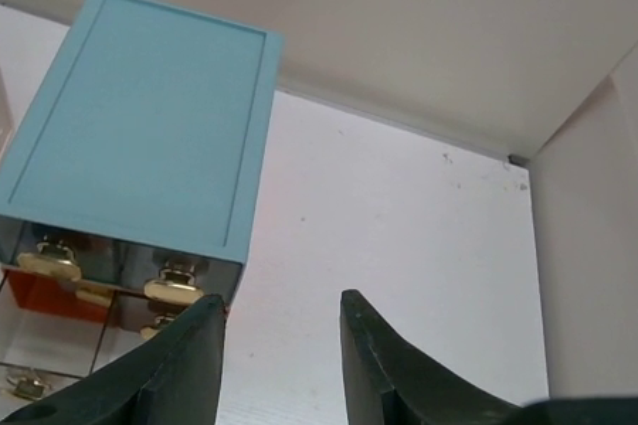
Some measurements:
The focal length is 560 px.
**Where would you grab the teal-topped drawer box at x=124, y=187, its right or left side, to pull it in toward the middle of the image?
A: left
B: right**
B

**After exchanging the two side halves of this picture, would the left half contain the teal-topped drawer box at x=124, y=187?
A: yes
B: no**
B

